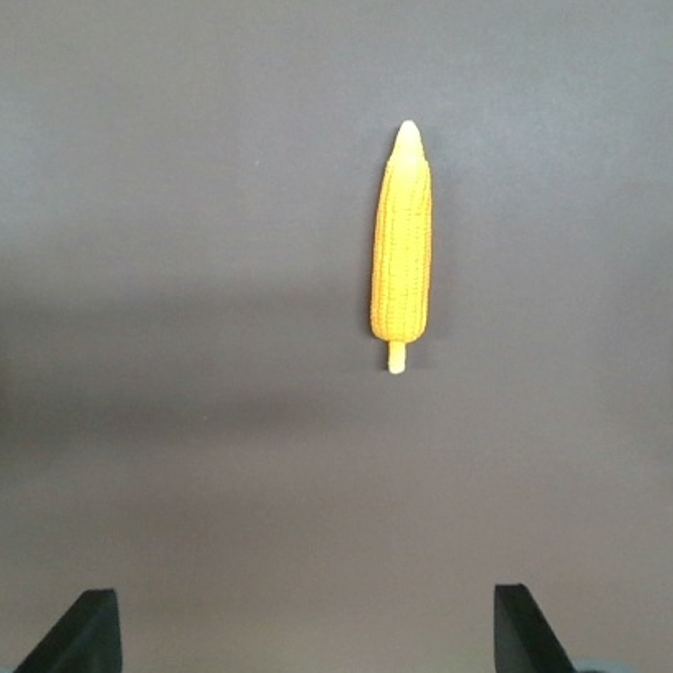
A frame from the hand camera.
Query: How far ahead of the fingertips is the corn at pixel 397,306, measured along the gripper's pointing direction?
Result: Roughly 15.1 in ahead of the tips.
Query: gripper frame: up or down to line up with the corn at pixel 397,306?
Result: Move up.
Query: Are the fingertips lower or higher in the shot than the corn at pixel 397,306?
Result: The fingertips are lower in the shot.
